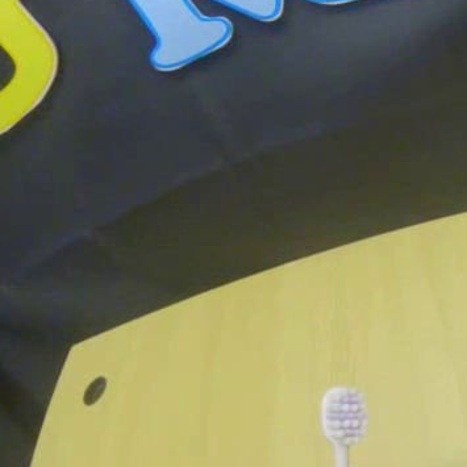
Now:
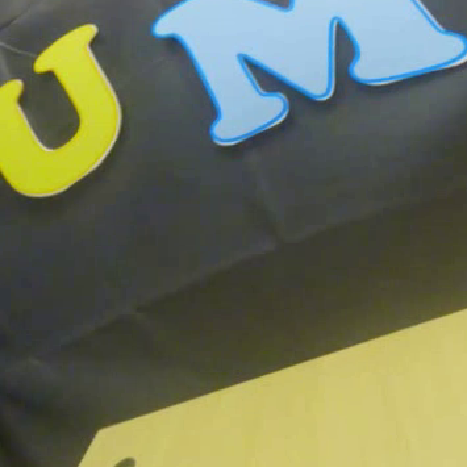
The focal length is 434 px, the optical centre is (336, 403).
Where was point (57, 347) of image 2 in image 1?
[22, 275]
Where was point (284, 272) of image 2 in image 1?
[238, 189]
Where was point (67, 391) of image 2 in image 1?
[37, 311]
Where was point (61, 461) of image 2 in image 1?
[41, 376]
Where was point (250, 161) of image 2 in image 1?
[194, 84]
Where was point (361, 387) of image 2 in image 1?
[316, 304]
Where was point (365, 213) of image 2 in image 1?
[320, 130]
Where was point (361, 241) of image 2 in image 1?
[316, 157]
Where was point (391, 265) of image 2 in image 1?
[349, 180]
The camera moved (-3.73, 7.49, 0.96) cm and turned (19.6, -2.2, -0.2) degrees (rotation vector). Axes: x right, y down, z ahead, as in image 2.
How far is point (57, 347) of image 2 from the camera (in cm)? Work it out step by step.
In image 1: (22, 275)
Lens distortion: too large to triangulate
Depth ~ 70.3 cm
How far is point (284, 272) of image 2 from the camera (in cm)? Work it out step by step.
In image 1: (238, 189)
Lens distortion: too large to triangulate
Depth ~ 60.5 cm
